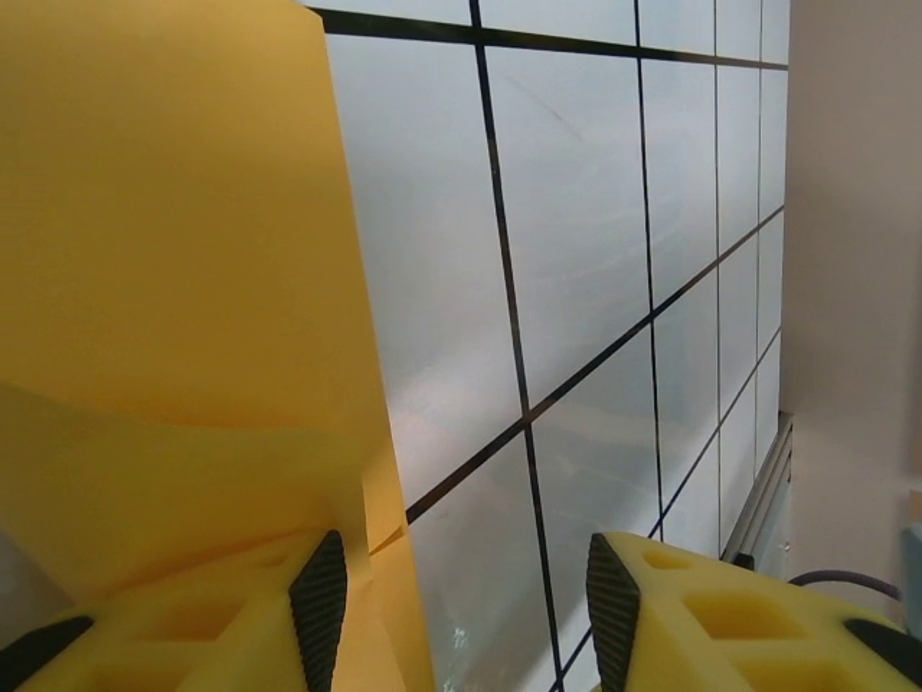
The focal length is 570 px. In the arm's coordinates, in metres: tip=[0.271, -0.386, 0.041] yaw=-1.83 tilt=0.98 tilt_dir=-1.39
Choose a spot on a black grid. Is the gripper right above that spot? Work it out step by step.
Black grid: pixel (405, 32)
Going straight down, the gripper lands at: (369, 523)
Gap right in the picture ~ 0.018 m
Gap up in the picture ~ 0.097 m
Picture right, in the arm's axes = (cos(yaw), sin(yaw)) = (cos(-1.83), sin(-1.83)) = (-0.256, -0.967)
Picture up, in the arm's axes = (-sin(yaw), cos(yaw)) = (0.967, -0.256)
Move = gap right * picture right + gap up * picture up = 0.018 * (-0.256, -0.967) + 0.097 * (0.967, -0.256) = (0.089, -0.042) m
Goal = tip + move = (0.271, -0.386) + (0.089, -0.042) = (0.360, -0.428) m
Distance to move = sqrt(0.089**2 + (-0.042)**2) = 0.098 m
Lined up (within 0.02 m)? 0.098 >= 0.02, so no
